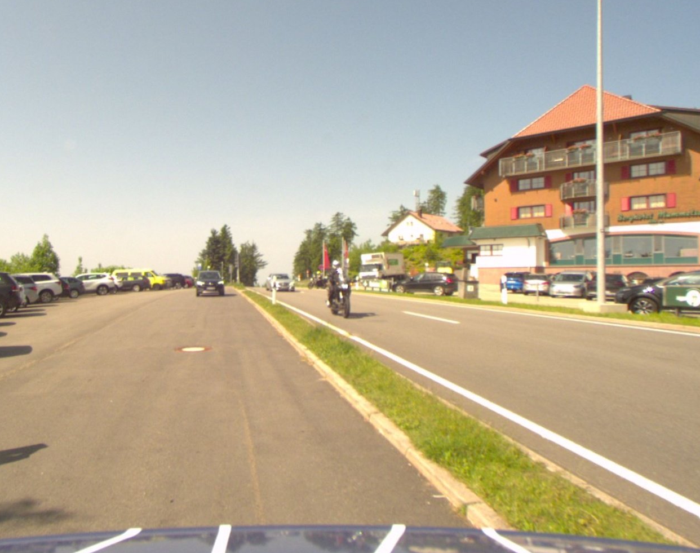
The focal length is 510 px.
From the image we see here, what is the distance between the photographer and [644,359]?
984cm

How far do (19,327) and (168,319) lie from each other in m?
4.65

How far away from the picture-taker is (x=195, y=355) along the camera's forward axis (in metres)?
9.81

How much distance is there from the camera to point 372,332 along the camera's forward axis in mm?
13079

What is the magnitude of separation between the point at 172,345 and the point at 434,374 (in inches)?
231

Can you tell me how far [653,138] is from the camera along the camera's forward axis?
5132cm

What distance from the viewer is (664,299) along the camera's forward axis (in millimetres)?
14976

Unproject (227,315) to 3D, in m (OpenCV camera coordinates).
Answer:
(-4.52, 1.41, 17.77)

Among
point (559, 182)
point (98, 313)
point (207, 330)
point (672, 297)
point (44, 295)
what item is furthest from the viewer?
point (559, 182)

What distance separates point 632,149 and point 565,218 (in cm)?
771

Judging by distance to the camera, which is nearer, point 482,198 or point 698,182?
point 698,182

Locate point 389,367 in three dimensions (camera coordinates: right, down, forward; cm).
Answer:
(48, 145, 862)

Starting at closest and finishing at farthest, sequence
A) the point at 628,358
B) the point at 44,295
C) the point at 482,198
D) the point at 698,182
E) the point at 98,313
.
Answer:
1. the point at 628,358
2. the point at 98,313
3. the point at 44,295
4. the point at 698,182
5. the point at 482,198

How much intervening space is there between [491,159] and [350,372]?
177 ft

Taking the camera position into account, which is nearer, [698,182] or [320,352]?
[320,352]

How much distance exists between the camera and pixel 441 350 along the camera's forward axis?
34.5ft

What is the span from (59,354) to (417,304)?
16626mm

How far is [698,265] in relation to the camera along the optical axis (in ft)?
169

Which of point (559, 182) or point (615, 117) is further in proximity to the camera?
point (559, 182)

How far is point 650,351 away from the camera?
1083 centimetres

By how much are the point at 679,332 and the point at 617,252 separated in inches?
1742

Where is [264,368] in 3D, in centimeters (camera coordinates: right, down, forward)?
(-152, 154, 842)

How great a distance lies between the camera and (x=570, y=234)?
2212 inches
